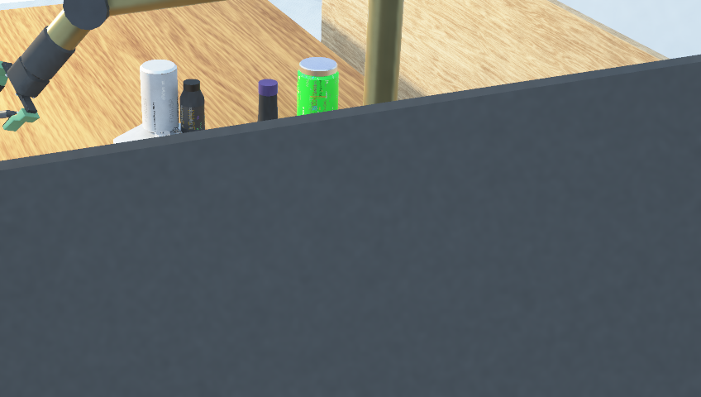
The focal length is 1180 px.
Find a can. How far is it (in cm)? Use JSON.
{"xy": [159, 95], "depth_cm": 210.1}
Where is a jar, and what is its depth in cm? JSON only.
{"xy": [317, 85], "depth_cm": 234.1}
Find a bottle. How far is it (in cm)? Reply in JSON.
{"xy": [192, 107], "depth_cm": 210.4}
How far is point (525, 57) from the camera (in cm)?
250.6
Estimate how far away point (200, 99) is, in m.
2.11
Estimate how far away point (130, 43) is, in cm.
284.7
